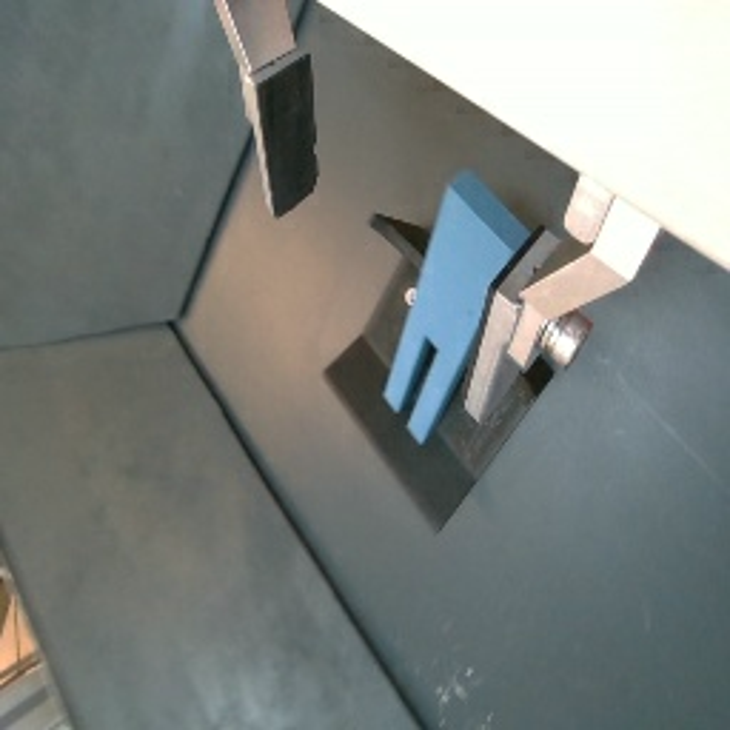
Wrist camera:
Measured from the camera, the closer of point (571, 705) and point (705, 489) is point (705, 489).
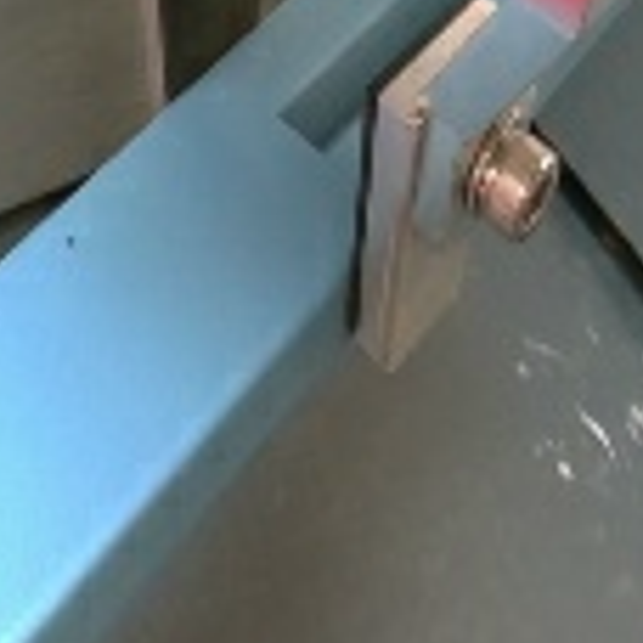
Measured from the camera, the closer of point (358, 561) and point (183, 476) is point (183, 476).
